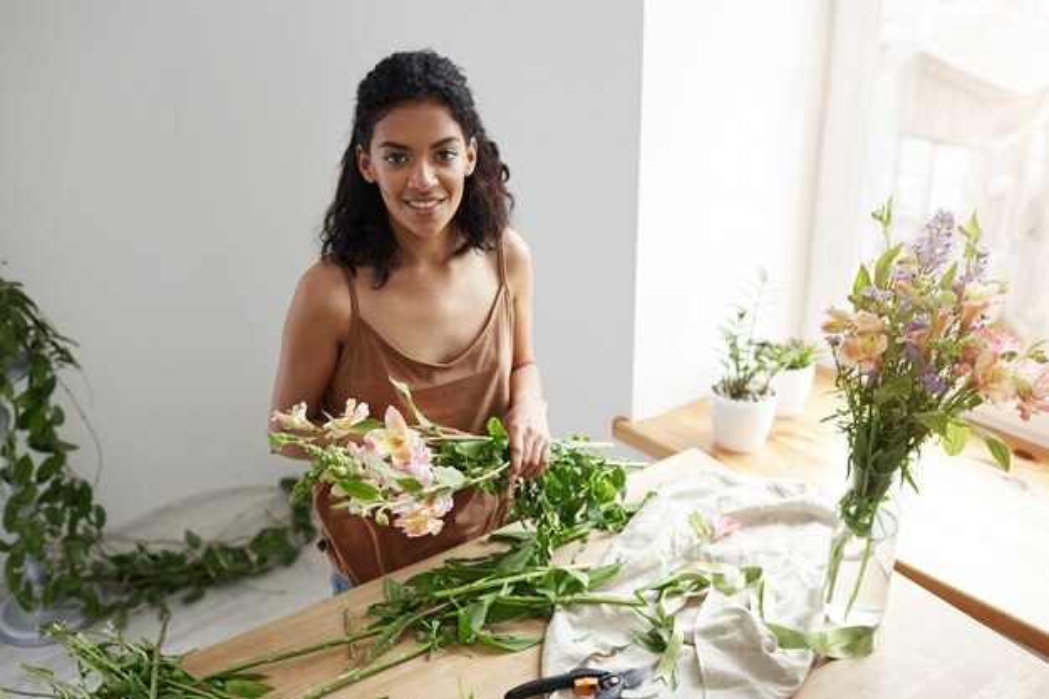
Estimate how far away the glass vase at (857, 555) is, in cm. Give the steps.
Edge pixels: (895, 475), (874, 626)
Real size ≈ 15.6 cm
Size in the image = √((895 − 874)² + (626 − 475)²) = 152 px
Focal length ≈ 840 px
Distance = focal length × real size / size in the image = 840 × 15.6 / 152 = 86.2 cm
